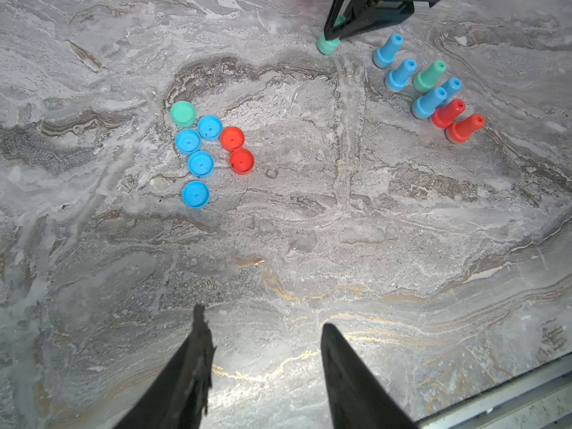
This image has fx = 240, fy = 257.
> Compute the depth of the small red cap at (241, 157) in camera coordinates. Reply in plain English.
It's roughly 10.1 in from the lens.
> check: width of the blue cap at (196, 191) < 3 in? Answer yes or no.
yes
